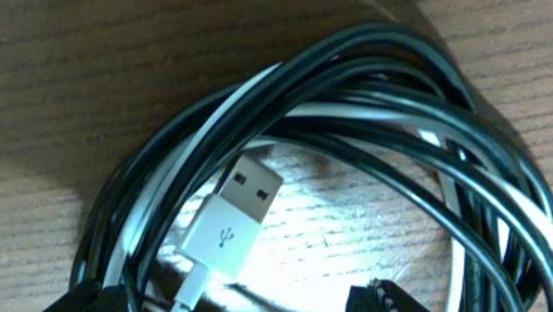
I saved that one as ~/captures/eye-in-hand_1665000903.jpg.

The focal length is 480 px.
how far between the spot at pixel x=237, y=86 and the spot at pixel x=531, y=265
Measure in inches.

3.4 inches

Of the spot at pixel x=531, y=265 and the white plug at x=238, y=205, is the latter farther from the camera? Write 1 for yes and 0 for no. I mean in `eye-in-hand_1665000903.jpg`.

0

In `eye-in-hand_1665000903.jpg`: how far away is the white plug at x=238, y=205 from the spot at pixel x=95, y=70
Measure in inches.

1.7 inches

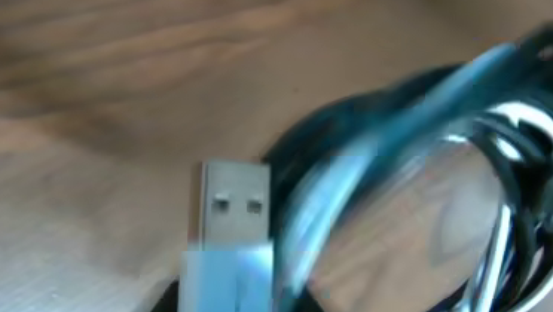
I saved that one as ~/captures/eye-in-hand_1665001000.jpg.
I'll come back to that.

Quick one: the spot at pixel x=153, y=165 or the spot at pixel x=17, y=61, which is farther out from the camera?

the spot at pixel x=153, y=165

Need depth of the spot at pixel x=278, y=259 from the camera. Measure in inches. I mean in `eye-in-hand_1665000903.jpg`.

4.9 inches

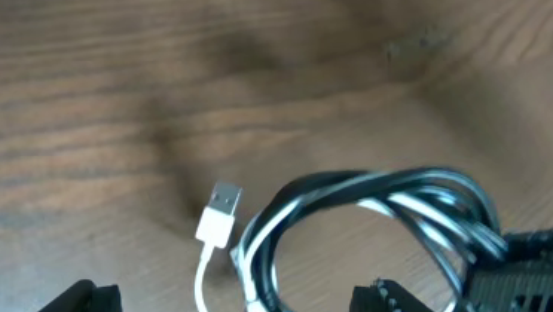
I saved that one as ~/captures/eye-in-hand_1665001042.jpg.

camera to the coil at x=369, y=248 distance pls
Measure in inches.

14.5 inches

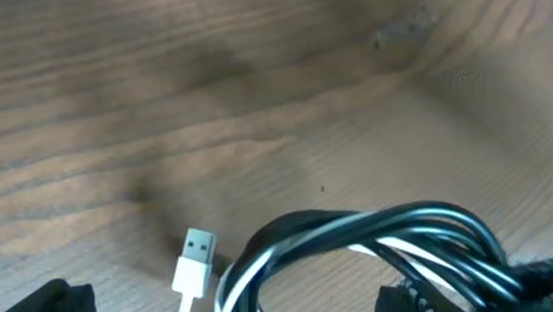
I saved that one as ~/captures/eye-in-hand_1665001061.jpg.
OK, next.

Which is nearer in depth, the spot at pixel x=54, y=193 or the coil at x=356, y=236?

the coil at x=356, y=236

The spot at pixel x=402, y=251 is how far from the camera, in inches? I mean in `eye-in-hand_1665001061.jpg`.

6.0 inches

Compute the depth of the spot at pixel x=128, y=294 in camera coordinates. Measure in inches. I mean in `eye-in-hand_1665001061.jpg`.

9.8 inches

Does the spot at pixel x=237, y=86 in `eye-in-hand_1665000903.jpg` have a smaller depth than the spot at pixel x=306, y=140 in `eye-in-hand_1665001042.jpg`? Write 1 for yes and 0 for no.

1

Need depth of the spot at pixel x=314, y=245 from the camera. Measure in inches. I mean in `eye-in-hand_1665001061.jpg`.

5.9 inches

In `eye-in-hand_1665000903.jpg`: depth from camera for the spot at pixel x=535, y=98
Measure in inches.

4.6 inches

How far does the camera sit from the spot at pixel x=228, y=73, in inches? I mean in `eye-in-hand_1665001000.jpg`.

11.9 inches

